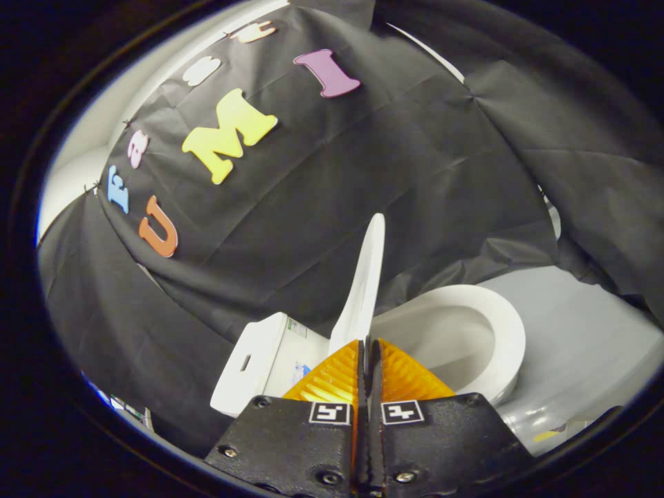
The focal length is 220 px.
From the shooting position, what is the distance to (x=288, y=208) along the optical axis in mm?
914

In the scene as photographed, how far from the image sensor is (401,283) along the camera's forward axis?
1.090m

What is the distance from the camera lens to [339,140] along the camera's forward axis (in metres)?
0.760

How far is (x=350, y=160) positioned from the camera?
80.3cm

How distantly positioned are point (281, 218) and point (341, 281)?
45.9 cm

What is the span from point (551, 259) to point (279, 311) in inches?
57.27

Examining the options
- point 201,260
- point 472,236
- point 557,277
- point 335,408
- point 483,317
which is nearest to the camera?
point 335,408

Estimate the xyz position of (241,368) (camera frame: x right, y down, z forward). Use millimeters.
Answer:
(-234, 322, 431)

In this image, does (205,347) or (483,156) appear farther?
(205,347)

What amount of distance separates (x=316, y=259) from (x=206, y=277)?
66.5 cm

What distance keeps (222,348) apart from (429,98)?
183.4cm

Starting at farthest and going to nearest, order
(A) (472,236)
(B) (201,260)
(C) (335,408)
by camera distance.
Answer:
(B) (201,260)
(A) (472,236)
(C) (335,408)

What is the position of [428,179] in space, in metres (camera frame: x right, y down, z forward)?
(0.383, -0.332, 0.809)

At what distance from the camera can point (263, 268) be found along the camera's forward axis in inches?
42.46

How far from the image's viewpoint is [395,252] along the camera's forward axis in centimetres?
100.8

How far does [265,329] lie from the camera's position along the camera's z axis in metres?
0.524

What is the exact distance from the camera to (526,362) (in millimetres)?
404

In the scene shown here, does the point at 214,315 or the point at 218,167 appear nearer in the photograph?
the point at 218,167

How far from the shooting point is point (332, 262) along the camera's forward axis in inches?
41.31

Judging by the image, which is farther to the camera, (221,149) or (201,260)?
(201,260)

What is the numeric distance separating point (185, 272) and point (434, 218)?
1.376 meters

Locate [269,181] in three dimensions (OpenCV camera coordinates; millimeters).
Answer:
(-266, -313, 854)

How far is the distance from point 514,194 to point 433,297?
0.682 m
